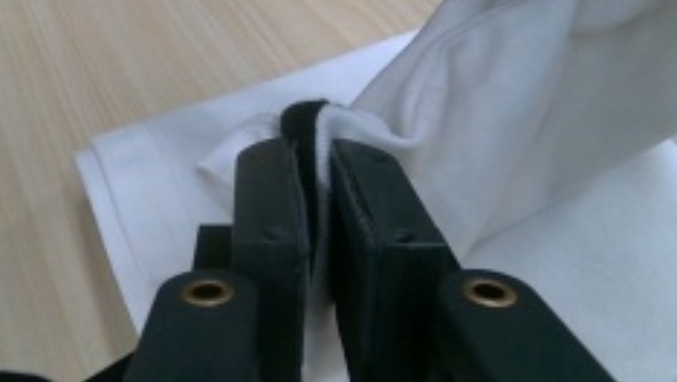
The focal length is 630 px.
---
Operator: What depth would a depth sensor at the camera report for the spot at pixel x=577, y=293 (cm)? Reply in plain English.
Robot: The distance between the camera and the spot at pixel x=577, y=293 comes out to 20.4 centimeters.
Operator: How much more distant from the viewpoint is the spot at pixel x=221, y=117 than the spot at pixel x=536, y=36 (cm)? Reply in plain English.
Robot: Seen from the camera, the spot at pixel x=221, y=117 lies further off than the spot at pixel x=536, y=36 by about 8.6 centimeters.
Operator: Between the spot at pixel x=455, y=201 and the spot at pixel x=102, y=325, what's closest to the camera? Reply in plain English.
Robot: From the camera's viewpoint, the closer of the spot at pixel x=455, y=201 and the spot at pixel x=102, y=325 is the spot at pixel x=455, y=201.
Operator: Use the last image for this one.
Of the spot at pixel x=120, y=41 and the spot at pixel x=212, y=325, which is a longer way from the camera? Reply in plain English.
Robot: Checking the spot at pixel x=120, y=41 against the spot at pixel x=212, y=325, the farther from the camera turns out to be the spot at pixel x=120, y=41.
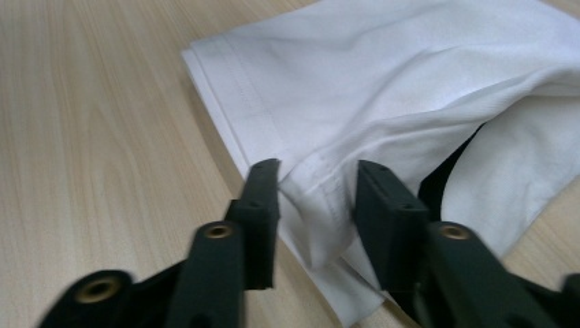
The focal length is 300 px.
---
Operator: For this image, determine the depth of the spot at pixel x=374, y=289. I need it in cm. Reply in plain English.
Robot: The camera is separated from the spot at pixel x=374, y=289 by 10.6 centimeters.
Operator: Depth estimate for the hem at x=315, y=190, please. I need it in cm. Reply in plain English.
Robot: From where the picture was taken, the hem at x=315, y=190 is about 9.2 centimeters away.
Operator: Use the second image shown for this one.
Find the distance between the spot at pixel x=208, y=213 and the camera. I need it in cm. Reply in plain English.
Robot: Judging by eye, the spot at pixel x=208, y=213 is 14.9 centimeters from the camera.
